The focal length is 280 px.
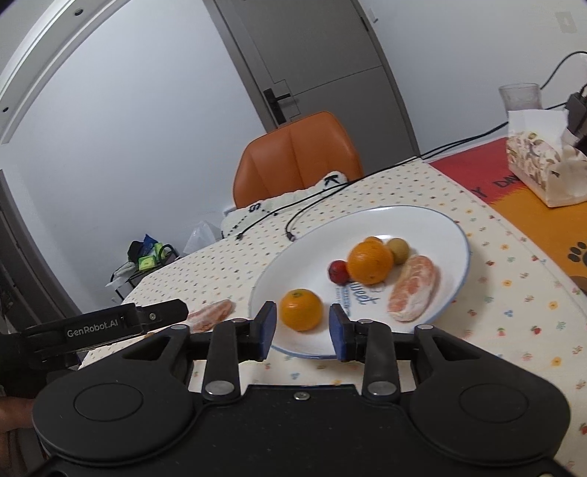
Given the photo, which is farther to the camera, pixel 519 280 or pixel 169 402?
pixel 519 280

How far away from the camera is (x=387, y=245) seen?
0.258 meters

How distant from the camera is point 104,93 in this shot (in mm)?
1442

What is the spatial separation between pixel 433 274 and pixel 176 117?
1.818m

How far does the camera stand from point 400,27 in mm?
1002

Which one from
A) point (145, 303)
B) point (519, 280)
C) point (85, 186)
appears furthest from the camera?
point (85, 186)

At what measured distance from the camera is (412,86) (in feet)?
4.119

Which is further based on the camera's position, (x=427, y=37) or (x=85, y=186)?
(x=85, y=186)

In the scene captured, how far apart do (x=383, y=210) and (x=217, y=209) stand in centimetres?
166.3

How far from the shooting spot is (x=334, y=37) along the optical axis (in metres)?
1.345

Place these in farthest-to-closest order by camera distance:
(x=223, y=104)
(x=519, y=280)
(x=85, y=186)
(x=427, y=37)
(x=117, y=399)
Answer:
(x=85, y=186)
(x=223, y=104)
(x=427, y=37)
(x=519, y=280)
(x=117, y=399)

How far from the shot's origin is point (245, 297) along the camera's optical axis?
34.5cm

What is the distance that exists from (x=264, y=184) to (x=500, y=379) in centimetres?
95.1

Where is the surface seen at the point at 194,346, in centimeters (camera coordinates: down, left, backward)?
(3.7, 3.4, -8.6)

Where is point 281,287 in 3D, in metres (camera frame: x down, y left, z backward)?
(0.051, 0.012, -0.287)

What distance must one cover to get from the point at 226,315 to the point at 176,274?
0.275m

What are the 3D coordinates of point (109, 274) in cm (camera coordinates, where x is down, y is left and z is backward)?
(31.4, 165.7, -207.1)

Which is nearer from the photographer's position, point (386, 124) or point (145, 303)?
point (145, 303)

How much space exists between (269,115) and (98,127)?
51.24 inches

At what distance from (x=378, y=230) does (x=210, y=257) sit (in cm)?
35.7

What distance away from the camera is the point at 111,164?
1.675 meters

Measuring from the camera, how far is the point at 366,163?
1.688m

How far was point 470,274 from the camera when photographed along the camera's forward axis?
206 millimetres
